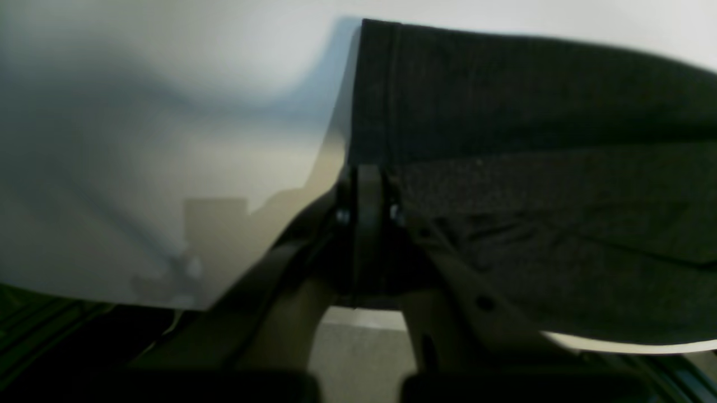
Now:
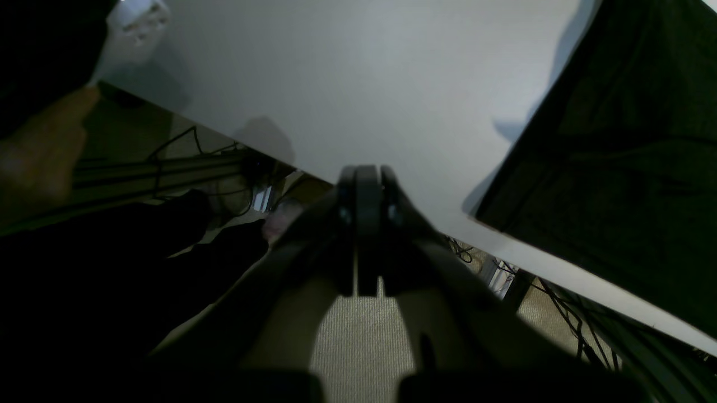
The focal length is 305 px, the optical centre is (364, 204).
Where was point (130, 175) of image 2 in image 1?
[41, 313]
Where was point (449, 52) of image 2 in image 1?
[243, 167]
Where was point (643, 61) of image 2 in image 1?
[414, 131]
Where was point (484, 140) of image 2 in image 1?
hidden
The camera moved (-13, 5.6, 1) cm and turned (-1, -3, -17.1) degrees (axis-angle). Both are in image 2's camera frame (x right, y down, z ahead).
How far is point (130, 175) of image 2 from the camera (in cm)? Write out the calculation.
In image 1: (41, 313)
Lens distortion: too large to triangulate
Depth by eye ≈ 47.3 cm
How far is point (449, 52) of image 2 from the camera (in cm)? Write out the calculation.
In image 1: (243, 167)
Lens distortion: small
Corrected for the turn = (243, 167) rotated by (1, 3, 17.1) degrees = (277, 131)
Shift in x = 277 - 449 = -172 px
Pixels from centre = 277 - 364 = -87 px
Depth = (focal length · move right - pixels from centre · move ahead) / shift = (305 · (-13) - (-87) · 1) / (-172) = (-3965 - (-87)) / (-172) = -3878 / (-172) = 22.5 cm
